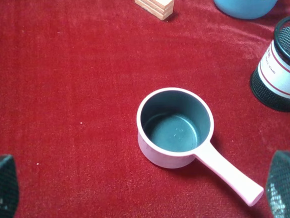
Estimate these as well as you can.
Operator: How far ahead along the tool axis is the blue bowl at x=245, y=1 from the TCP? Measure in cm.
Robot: 38.7 cm ahead.
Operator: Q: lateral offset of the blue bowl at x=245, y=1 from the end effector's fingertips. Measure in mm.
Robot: 171 mm to the right, roughly.
